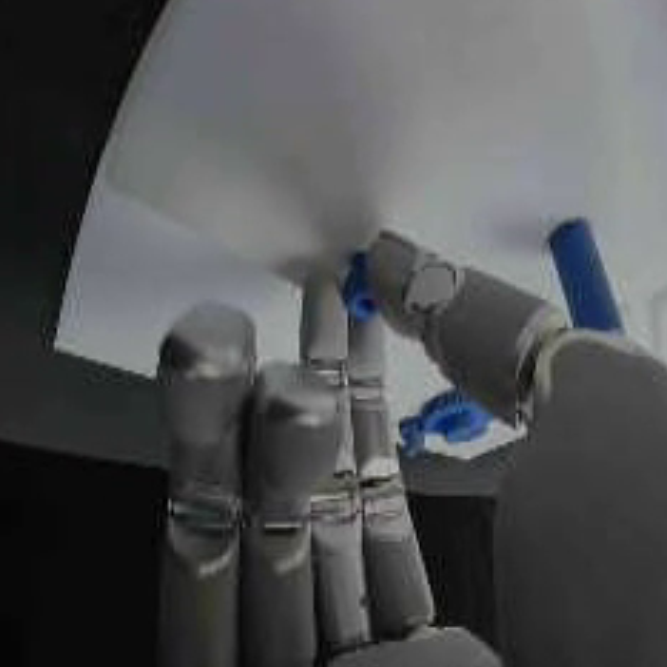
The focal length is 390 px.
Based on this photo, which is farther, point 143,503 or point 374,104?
point 143,503

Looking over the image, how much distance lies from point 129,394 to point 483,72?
0.236 m

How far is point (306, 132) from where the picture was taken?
9.9 cm

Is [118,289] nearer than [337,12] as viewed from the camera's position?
No

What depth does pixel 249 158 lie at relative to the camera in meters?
0.104

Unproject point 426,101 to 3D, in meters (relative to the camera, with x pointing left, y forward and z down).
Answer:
(-0.022, 0.093, -0.049)

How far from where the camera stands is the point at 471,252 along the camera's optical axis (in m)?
0.135

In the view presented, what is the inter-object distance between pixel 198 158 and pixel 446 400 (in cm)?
20.5

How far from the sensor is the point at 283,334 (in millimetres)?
190

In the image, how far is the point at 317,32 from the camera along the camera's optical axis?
0.264 ft

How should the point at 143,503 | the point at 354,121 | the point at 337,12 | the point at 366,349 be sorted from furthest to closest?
the point at 143,503 → the point at 366,349 → the point at 354,121 → the point at 337,12

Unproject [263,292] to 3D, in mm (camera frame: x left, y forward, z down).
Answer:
(30, 165, -14)

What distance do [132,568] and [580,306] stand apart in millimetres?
369

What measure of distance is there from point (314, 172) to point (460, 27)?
5.0 cm

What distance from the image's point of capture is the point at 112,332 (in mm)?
179

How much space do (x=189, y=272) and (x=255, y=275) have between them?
2.7cm

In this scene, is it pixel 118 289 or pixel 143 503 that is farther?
pixel 143 503

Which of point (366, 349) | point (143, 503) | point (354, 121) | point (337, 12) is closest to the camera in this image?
point (337, 12)

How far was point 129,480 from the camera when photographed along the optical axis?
0.338 meters

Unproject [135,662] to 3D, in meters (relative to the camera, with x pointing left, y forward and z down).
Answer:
(0.180, 0.255, 0.203)

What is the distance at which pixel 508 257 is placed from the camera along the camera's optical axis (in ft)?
0.454

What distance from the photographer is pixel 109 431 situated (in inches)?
10.71

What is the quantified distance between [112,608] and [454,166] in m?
0.359
